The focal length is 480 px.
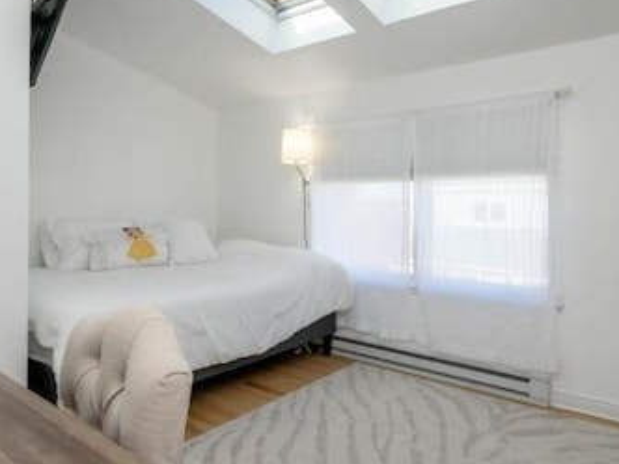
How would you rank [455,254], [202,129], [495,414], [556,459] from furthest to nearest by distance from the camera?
[202,129], [455,254], [495,414], [556,459]

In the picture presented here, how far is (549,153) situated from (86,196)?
3.14 metres

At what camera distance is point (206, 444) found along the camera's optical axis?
2204 mm

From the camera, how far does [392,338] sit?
3236mm

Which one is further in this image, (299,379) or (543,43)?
(299,379)

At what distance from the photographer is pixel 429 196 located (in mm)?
3037

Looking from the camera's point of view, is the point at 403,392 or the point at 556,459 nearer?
the point at 556,459

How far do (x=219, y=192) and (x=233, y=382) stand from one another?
2008mm

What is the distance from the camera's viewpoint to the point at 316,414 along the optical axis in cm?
250

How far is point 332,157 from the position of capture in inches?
138

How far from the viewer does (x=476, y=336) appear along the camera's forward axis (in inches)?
115

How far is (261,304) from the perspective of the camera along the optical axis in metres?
2.76

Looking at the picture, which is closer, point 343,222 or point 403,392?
point 403,392

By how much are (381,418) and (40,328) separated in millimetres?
1673

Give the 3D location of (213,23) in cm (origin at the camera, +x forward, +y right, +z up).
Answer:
(291, -60, 131)

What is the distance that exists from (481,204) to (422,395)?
117cm

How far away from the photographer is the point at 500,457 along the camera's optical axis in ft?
6.94

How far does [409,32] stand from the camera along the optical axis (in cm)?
269

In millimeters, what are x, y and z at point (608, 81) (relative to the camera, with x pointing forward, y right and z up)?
(2435, 1563, 792)

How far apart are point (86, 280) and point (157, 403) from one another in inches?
83.0

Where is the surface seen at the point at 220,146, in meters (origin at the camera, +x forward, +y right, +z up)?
(4.38, -0.82, 0.80)

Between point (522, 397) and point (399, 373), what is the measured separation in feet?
2.41

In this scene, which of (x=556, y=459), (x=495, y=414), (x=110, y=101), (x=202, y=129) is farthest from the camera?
(x=202, y=129)
